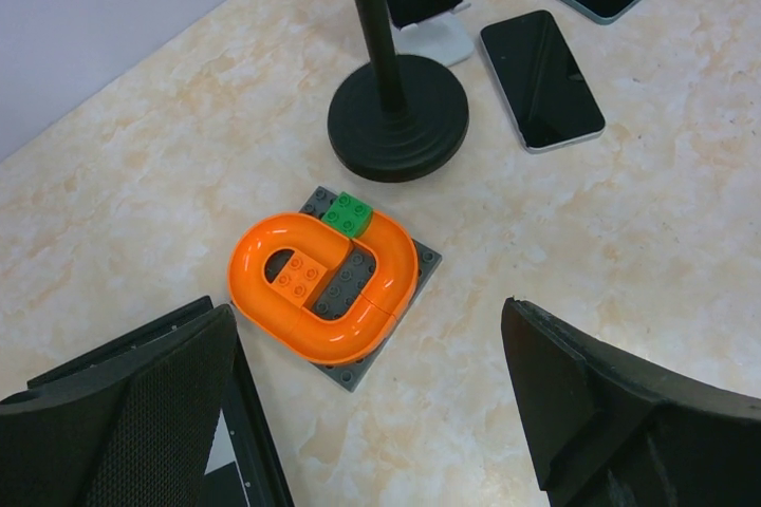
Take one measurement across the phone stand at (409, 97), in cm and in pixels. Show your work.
True span ≈ 10.3 cm
Endpoints: (343, 81), (467, 111)
Span in pixels = √((467 - 343)² + (111 - 81)²) = 128 px
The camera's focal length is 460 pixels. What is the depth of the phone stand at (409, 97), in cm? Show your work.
Depth = focal length · true span / span in pixels = 460 · 10.3 / 128 = 37.0 cm
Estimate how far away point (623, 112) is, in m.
0.395
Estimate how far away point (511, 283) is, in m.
0.358
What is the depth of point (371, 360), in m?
0.350
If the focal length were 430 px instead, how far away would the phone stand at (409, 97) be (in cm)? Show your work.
Depth = focal length · true span / span in pixels = 430 · 10.3 / 128 = 34.6 cm
